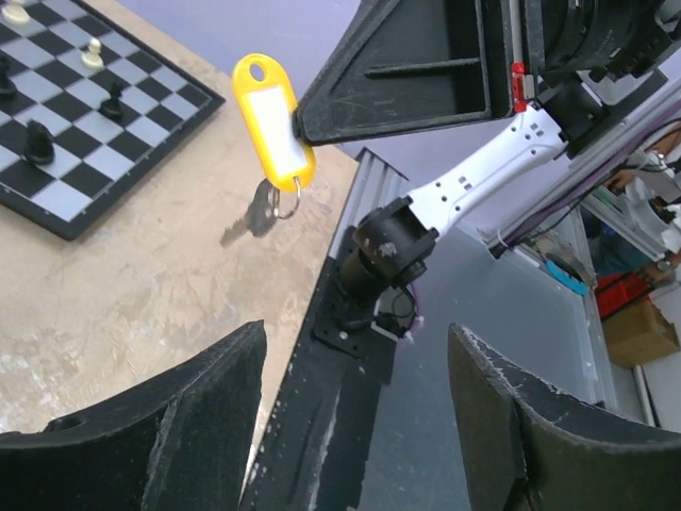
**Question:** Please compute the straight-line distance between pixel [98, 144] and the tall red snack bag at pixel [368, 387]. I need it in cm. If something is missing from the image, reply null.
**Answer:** null

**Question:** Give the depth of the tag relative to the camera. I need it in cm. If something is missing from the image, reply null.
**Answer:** Maybe 16.2 cm.

